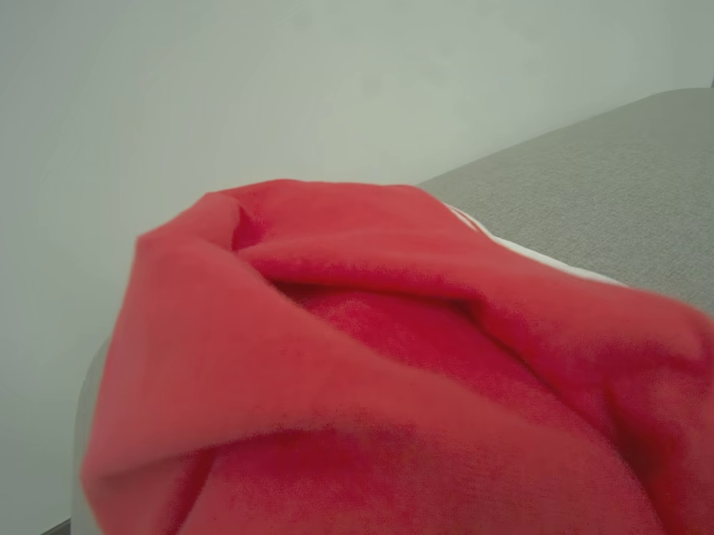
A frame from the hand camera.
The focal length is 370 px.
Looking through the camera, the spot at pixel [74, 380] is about 15.5 in away.
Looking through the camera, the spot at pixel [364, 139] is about 16.9 in away.
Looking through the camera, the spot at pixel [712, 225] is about 9.2 in away.
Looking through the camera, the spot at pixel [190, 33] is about 12.5 in away.
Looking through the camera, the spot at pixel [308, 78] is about 14.8 in away.
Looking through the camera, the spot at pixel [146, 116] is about 12.9 in away.
